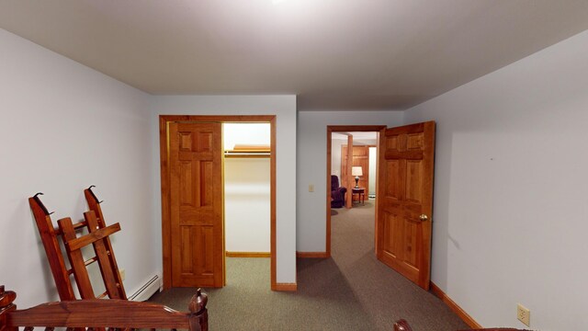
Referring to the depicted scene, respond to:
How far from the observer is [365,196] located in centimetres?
844

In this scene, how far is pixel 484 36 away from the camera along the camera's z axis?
1.39 meters

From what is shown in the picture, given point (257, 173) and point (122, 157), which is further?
point (257, 173)

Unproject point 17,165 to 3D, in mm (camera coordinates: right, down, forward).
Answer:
(-1632, 3, 1390)

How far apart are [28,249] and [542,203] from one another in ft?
11.0

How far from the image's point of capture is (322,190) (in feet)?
12.5

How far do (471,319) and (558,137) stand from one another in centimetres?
178

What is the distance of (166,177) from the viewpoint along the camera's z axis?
2762 mm

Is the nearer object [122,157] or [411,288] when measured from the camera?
[122,157]

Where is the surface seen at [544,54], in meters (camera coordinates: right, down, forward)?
(1.68, -0.74, 1.58)

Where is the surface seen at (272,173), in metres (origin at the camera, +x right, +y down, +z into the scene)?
(-0.25, 0.09, 2.72)

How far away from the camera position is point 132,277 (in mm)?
2416

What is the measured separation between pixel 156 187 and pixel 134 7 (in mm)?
2131

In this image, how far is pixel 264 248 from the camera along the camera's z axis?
3.77 meters

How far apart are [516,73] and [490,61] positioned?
0.23m

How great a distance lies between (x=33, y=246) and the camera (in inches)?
58.4

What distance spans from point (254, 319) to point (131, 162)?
2.00m

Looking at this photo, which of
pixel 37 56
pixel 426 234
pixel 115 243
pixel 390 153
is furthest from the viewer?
pixel 390 153

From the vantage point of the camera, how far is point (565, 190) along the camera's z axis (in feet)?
4.77

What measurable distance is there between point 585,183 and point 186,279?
357cm

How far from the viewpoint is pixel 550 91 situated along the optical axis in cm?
154

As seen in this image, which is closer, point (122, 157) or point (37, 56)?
point (37, 56)

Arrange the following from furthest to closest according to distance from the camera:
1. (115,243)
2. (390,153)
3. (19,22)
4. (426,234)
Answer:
(390,153) > (426,234) > (115,243) > (19,22)
